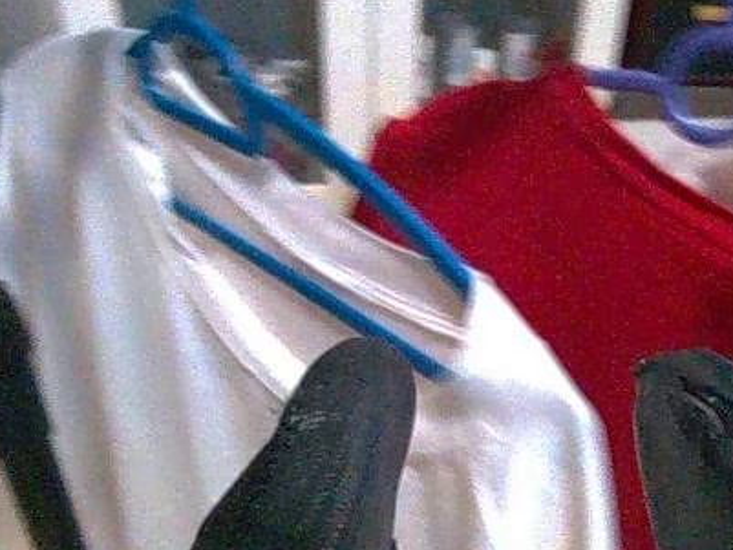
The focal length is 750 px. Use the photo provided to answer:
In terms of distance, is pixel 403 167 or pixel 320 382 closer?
pixel 320 382

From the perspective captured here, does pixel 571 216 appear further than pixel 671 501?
Yes

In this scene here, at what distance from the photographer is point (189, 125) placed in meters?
0.284

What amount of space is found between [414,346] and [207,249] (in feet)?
0.330

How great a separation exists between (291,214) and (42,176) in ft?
0.406

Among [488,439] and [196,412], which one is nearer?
[488,439]

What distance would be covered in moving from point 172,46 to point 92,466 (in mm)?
204

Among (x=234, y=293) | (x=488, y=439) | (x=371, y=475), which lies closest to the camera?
(x=371, y=475)

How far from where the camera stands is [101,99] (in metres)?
0.303

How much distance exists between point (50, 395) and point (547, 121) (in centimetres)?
25.9

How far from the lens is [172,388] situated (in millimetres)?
327

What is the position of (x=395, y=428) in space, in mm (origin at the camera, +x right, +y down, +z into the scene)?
(3, 17, 82)

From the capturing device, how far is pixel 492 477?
0.704ft

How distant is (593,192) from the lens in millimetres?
310

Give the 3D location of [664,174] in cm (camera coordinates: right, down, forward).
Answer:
(12.0, -4.1, 28.9)

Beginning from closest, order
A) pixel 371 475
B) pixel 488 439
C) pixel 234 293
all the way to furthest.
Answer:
pixel 371 475 < pixel 488 439 < pixel 234 293

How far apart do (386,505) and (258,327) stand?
0.218m

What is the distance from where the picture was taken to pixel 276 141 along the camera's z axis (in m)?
0.270

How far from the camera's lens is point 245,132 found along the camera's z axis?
0.869 ft

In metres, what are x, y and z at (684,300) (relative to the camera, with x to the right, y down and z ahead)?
(0.128, 0.010, 0.286)

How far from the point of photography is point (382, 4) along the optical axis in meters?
0.953

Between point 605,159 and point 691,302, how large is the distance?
69 millimetres

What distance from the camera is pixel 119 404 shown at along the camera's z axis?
345 millimetres
